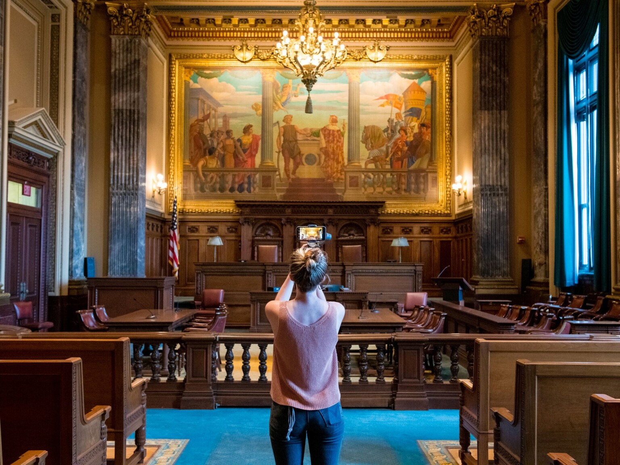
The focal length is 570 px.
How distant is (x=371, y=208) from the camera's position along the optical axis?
17.1 m

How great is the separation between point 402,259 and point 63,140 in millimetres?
9979

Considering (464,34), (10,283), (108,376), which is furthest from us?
(464,34)

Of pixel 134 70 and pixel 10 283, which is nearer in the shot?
pixel 10 283

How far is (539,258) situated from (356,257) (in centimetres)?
546

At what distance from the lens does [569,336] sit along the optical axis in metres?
5.10

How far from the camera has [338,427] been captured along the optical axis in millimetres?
2576

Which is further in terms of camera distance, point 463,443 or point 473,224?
point 473,224

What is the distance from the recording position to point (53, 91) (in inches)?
479

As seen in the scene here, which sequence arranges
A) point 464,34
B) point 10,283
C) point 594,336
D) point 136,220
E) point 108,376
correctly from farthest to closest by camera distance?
point 464,34 → point 136,220 → point 10,283 → point 594,336 → point 108,376

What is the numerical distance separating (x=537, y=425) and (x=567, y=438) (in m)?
0.17

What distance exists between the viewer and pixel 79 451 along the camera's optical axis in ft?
10.2

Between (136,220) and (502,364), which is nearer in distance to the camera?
(502,364)

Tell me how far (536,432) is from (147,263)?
45.6ft

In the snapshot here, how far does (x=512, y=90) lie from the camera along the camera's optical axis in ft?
45.2

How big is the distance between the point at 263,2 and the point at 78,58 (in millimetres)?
4596

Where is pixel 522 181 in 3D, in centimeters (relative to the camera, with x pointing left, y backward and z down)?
(-507, -1361, -122)

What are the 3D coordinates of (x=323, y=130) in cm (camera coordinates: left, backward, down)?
(-43, -1762, -314)

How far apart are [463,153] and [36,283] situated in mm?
11457

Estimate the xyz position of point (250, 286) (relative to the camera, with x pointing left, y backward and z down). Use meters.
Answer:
(1.41, -13.40, 1.28)

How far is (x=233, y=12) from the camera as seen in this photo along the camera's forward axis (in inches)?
561

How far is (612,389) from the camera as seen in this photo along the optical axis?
9.75 feet

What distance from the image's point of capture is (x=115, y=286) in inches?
444
